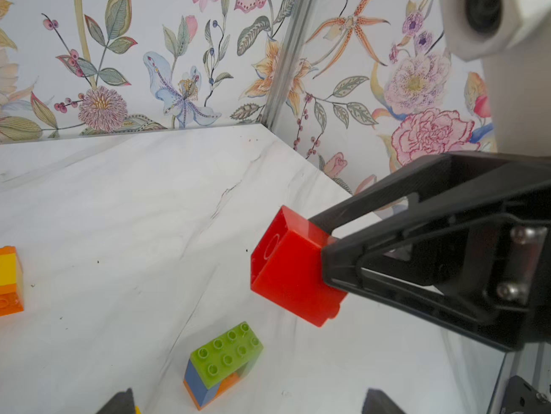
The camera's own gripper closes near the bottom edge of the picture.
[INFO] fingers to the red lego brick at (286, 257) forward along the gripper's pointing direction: 0.038 m
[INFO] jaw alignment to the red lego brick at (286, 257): right 0.014 m, up 0.033 m
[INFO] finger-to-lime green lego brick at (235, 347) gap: 0.175 m
